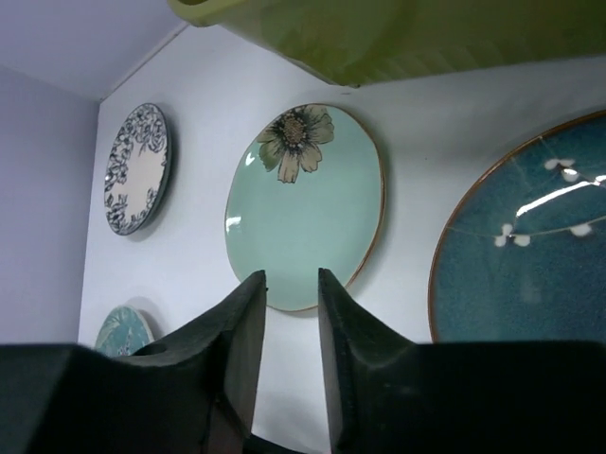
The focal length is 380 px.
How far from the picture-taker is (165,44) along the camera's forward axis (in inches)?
25.00

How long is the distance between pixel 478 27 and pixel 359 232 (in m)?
0.169

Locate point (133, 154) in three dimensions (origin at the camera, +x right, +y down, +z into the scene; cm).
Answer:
(-28.9, -12.7, 62.9)

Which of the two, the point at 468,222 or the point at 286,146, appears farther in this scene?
the point at 286,146

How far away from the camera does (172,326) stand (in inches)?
19.45

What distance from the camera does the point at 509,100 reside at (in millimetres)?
253

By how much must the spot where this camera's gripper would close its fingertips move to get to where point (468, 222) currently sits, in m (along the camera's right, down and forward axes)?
(0.111, -0.024, 0.092)

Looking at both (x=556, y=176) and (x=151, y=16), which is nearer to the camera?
(x=556, y=176)

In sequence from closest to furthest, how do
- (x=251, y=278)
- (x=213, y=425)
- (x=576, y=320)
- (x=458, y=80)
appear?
(x=213, y=425), (x=251, y=278), (x=576, y=320), (x=458, y=80)

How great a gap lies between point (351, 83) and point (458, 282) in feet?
0.637

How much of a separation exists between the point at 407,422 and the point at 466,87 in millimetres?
290

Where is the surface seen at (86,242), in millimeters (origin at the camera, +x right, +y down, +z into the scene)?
(-440, 26, 748)

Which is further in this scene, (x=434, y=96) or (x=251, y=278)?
(x=434, y=96)

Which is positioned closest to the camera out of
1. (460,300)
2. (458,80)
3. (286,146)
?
(460,300)

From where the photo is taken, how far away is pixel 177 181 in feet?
1.760

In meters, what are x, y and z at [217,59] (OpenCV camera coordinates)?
(-0.121, -0.236, 0.514)

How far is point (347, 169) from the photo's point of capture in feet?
1.096

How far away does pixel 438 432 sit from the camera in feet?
0.097

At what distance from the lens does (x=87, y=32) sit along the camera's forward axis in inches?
25.15

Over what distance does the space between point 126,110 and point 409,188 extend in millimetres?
615

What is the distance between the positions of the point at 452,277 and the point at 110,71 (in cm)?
78.1

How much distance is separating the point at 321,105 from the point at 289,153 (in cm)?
6.2

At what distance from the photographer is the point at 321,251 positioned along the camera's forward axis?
346 mm

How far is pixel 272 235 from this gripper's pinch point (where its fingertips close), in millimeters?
244

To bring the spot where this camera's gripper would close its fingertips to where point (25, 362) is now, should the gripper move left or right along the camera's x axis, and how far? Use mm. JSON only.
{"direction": "left", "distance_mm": 20}

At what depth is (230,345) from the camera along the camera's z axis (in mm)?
80

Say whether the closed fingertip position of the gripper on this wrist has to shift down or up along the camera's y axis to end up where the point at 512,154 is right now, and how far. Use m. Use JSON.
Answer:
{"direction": "up", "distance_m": 0.065}
